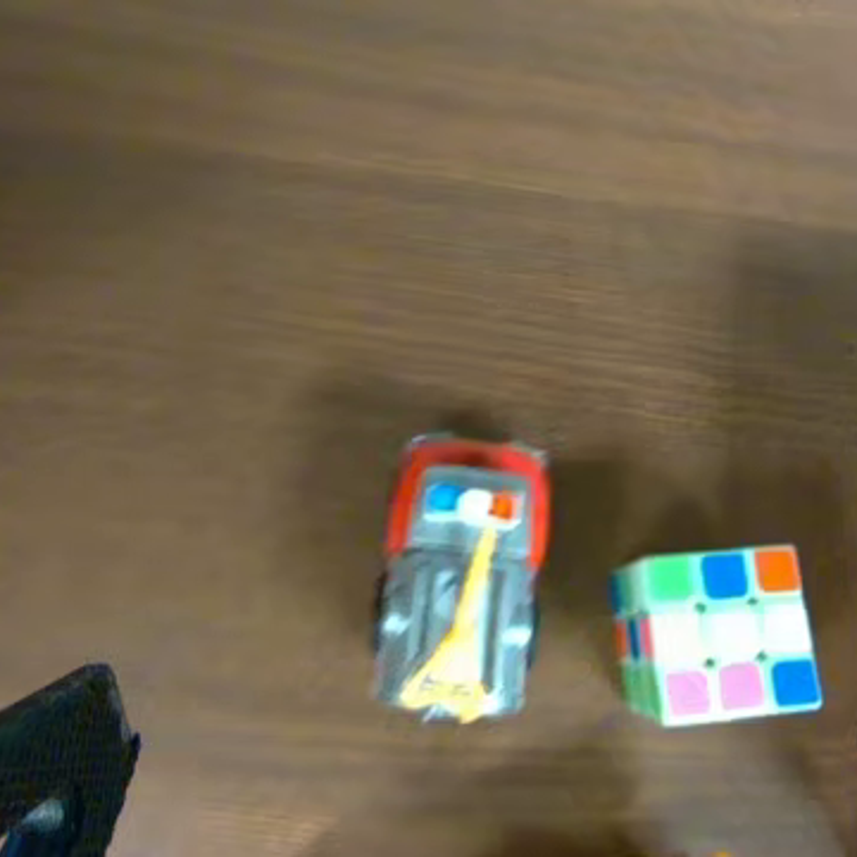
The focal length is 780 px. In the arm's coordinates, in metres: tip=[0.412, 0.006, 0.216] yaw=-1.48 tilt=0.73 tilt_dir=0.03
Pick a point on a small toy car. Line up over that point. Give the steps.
Small toy car: pixel (463, 579)
Going straight down, the gripper lands at: (470, 671)
Error right in the picture ≈ -0.003 m
Error up in the picture ≈ 0.028 m
Picture right, in the arm's axes = (cos(yaw), sin(yaw)) = (cos(-1.48), sin(-1.48)) = (0.091, -0.996)
Picture up, in the arm's axes = (-sin(yaw), cos(yaw)) = (0.996, 0.091)
Move = error right × picture right + error up × picture up = -0.003 × (0.091, -0.996) + 0.028 × (0.996, 0.091) = (0.028, 0.006) m
Goal = tip + move = (0.412, 0.006) + (0.028, 0.006) = (0.440, 0.012) m
Length of the move = √(0.028² + 0.006²) = 0.029 m
Lined up already (within 0.02 m)? 0.029 ≥ 0.02, so no
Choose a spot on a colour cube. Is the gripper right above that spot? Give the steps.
Colour cube: pixel (715, 632)
Going straight down, the gripper lands at: (470, 671)
Error right in the picture ≈ 0.084 m
Error up in the picture ≈ 0.013 m
Picture right, in the arm's axes = (cos(yaw), sin(yaw)) = (cos(-1.48), sin(-1.48)) = (0.091, -0.996)
Picture up, in the arm's axes = (-sin(yaw), cos(yaw)) = (0.996, 0.091)
Move = error right × picture right + error up × picture up = 0.084 × (0.091, -0.996) + 0.013 × (0.996, 0.091) = (0.021, -0.082) m
Goal = tip + move = (0.412, 0.006) + (0.021, -0.082) = (0.433, -0.076) m
Length of the move = √(0.021² + (-0.082)²) = 0.085 m
Lined up (within 0.02 m)? 0.085 ≥ 0.02, so no
